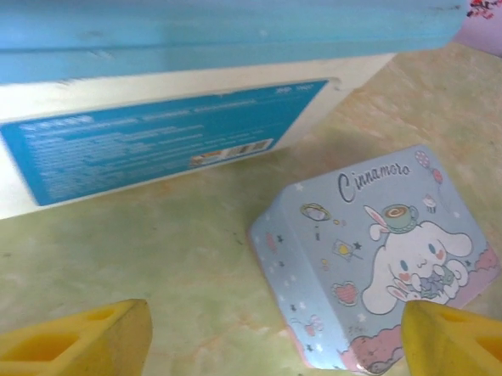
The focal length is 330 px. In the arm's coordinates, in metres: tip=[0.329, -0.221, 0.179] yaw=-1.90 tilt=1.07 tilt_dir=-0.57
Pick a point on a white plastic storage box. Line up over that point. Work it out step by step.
White plastic storage box: at (132, 86)
Going straight down, the gripper lands at: (177, 341)
Offset right in the image ≈ -0.055 m
Offset up in the image ≈ 0.085 m
Image right, in the arm's axes = (cos(yaw), sin(yaw)) = (cos(-1.90), sin(-1.90)) = (-0.323, -0.946)
Image up, in the arm's axes = (-sin(yaw), cos(yaw)) = (0.946, -0.323)
Move = offset right × image right + offset up × image up = -0.055 × (-0.323, -0.946) + 0.085 × (0.946, -0.323) = (0.098, 0.025) m
Target = tip + move = (0.329, -0.221) + (0.098, 0.025) = (0.427, -0.196) m
Length of the move = √(0.098² + 0.025²) = 0.101 m
Lined up to begin with (within 0.02 m)? 0.101 ≥ 0.02, so no
